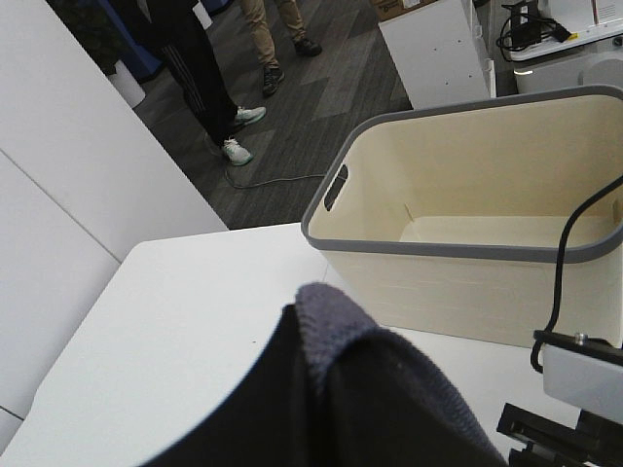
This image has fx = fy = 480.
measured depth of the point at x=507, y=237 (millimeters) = 716
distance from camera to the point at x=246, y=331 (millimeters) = 815
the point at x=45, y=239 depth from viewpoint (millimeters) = 1045
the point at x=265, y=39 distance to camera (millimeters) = 3203
